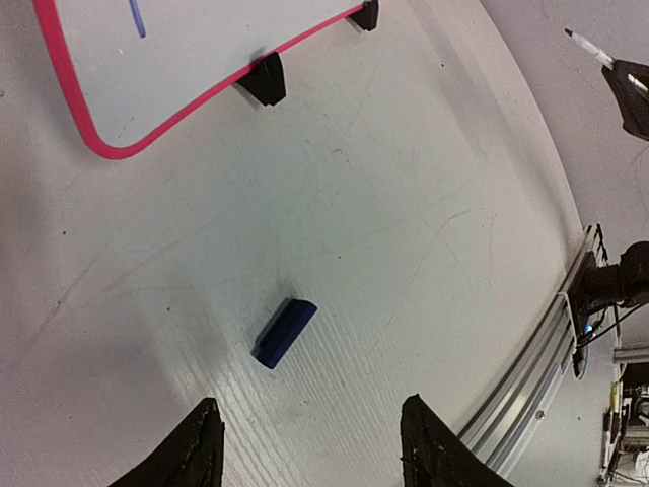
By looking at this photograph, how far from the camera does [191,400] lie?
15.0cm

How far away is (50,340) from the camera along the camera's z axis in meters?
0.121

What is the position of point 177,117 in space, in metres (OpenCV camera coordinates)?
(-0.067, -0.059, 0.153)

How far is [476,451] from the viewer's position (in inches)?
9.18

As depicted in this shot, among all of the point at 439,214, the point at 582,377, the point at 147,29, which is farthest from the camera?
the point at 582,377

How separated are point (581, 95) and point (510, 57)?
16.1cm

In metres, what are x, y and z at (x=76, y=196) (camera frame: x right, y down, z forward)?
(-0.117, -0.020, 0.141)

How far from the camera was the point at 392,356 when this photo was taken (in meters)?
0.220

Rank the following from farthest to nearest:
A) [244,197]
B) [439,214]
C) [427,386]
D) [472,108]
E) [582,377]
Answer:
[582,377]
[472,108]
[439,214]
[427,386]
[244,197]

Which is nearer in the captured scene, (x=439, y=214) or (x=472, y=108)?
(x=439, y=214)

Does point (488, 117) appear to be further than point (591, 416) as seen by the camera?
No

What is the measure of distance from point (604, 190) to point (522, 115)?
0.258 metres

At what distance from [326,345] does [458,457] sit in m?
0.139

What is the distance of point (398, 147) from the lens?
10.62 inches

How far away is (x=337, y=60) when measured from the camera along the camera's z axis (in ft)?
0.846

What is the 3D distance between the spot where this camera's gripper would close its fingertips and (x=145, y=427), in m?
0.100

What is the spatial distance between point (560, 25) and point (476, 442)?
0.719 meters

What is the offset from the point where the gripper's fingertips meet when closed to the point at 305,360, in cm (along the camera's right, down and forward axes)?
(-0.6, 1.8, 9.4)

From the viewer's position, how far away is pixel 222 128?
19.2 cm

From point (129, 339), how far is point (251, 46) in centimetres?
16.5

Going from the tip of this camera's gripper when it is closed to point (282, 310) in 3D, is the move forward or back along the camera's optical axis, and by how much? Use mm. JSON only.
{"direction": "forward", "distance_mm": 93}

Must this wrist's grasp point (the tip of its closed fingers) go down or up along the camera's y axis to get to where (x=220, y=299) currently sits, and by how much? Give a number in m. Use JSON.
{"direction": "up", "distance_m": 0.020}

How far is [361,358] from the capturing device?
20.7 centimetres

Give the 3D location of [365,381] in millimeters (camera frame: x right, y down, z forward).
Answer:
(32, 91, 205)

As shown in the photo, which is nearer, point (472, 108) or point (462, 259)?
point (462, 259)

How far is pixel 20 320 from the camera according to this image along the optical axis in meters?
0.115

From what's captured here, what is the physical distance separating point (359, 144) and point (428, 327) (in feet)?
0.476
